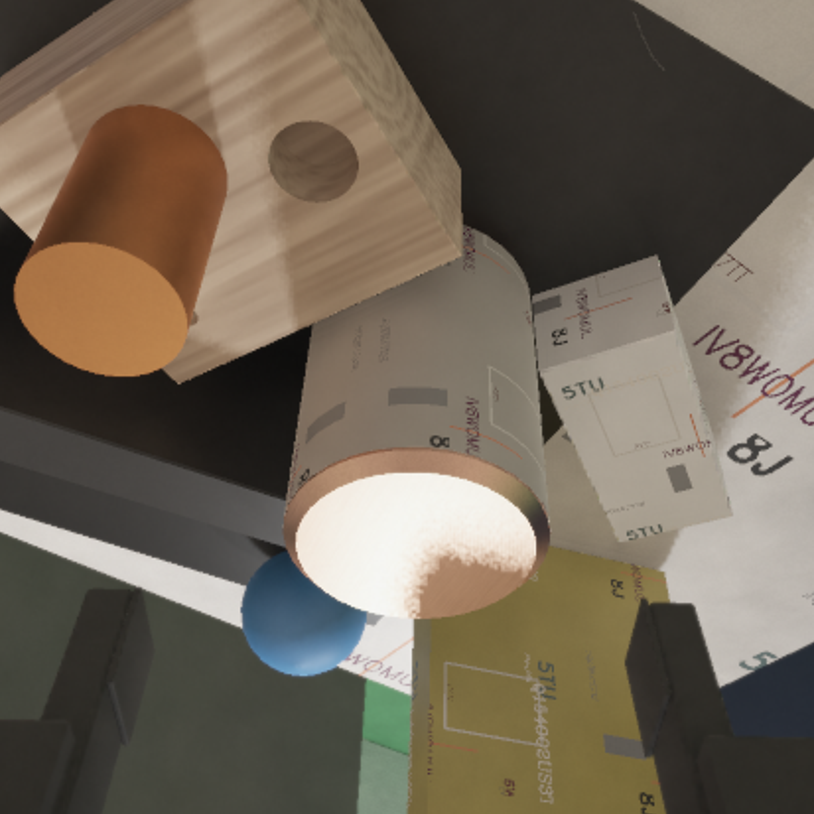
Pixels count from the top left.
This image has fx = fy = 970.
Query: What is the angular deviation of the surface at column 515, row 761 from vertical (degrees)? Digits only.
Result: 0
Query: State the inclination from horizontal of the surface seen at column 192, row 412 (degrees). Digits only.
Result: 90
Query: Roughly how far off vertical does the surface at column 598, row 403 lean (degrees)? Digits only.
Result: 90
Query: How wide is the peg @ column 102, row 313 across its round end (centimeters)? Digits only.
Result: 3.8
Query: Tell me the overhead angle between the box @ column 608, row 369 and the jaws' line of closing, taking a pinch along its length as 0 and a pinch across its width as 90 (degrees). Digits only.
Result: 64
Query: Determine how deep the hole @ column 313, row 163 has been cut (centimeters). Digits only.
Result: 1.9
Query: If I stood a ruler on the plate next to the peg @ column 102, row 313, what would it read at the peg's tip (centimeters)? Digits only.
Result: 5.8
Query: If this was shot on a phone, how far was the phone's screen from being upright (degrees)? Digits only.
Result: 46
